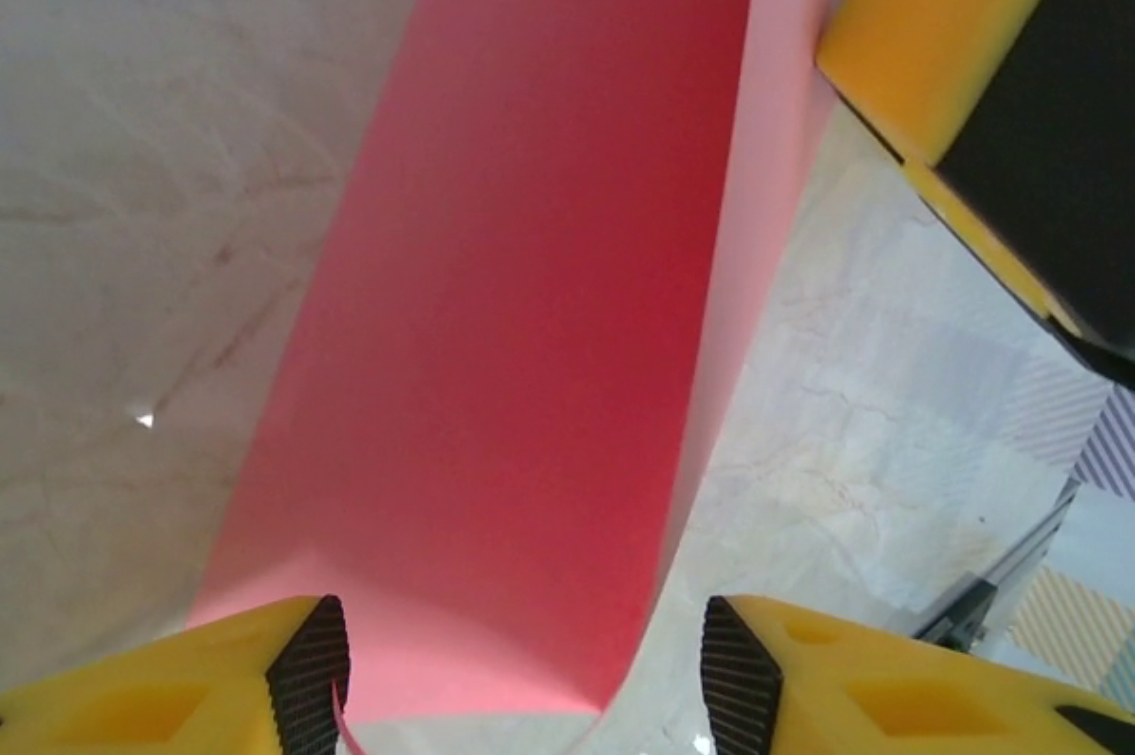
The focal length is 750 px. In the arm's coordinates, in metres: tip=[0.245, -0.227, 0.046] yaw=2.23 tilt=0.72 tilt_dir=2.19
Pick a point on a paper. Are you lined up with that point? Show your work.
Paper: pixel (528, 312)
Where the gripper would land if lowered vertically: (395, 520)
Gap right in the image ≈ 0.025 m
Gap up in the image ≈ 0.027 m
Image right, in the arm's axes = (cos(yaw), sin(yaw)) = (cos(2.23), sin(2.23)) = (-0.612, 0.790)
Image up, in the arm's axes = (-sin(yaw), cos(yaw)) = (-0.790, -0.612)
Move = gap right × image right + gap up × image up = 0.025 × (-0.612, 0.790) + 0.027 × (-0.790, -0.612) = (-0.037, 0.003) m
Goal = tip + move = (0.245, -0.227) + (-0.037, 0.003) = (0.208, -0.224) m
Distance to move = √((-0.037)² + 0.003²) = 0.037 m
Lined up (within 0.02 m)? 0.037 ≥ 0.02, so no
